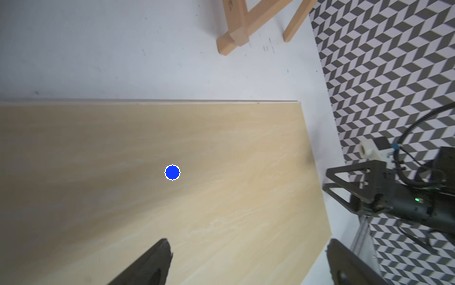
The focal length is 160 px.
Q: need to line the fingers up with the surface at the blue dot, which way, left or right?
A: left
